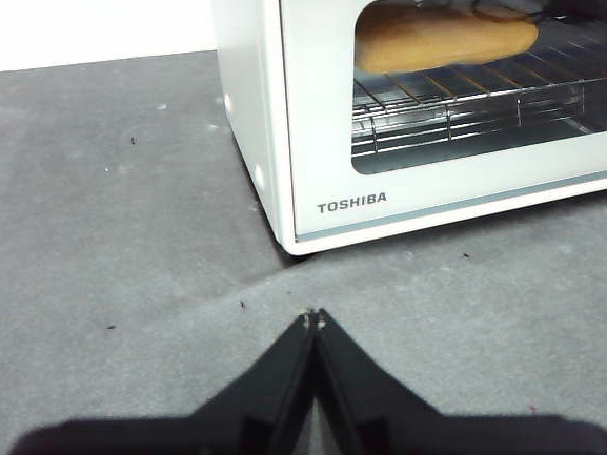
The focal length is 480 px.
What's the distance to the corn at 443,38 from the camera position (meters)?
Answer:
0.314 meters
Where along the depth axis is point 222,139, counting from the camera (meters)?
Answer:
0.459 meters
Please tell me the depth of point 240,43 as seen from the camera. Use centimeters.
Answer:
26.5 centimeters
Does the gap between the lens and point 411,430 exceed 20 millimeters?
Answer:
Yes
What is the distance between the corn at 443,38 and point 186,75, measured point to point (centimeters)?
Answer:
38.4 centimeters
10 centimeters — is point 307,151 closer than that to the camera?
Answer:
No
